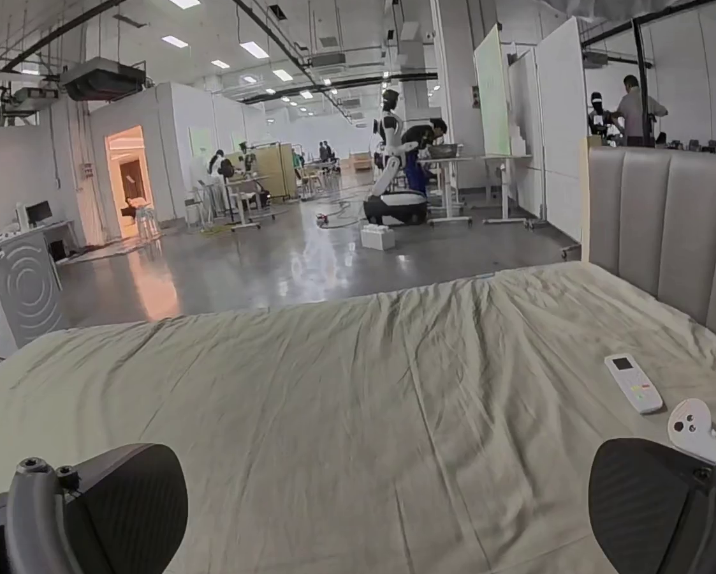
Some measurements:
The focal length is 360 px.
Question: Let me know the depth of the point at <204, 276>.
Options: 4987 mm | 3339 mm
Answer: 3339 mm

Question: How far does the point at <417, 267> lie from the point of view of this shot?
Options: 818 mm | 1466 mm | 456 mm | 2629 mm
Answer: 2629 mm

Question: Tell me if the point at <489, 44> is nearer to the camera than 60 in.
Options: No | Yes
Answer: No

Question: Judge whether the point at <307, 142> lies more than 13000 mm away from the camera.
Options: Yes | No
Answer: No

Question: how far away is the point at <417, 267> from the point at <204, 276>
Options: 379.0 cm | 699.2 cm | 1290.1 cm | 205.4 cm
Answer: 205.4 cm

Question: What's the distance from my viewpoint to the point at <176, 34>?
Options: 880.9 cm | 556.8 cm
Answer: 556.8 cm

